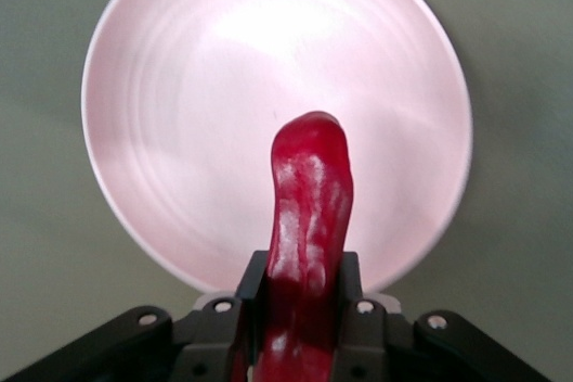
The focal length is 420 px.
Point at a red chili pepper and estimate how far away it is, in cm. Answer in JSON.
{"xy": [313, 186], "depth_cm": 13.8}
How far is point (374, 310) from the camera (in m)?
0.117
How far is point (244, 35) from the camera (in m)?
0.215
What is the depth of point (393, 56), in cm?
20.3
